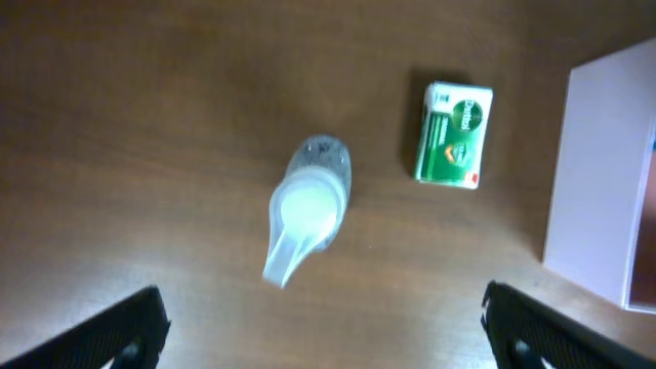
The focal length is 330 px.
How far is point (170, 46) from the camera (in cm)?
32.5
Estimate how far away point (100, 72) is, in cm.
33.0
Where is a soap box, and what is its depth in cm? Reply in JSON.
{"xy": [456, 103], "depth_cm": 29.0}
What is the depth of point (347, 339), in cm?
34.1
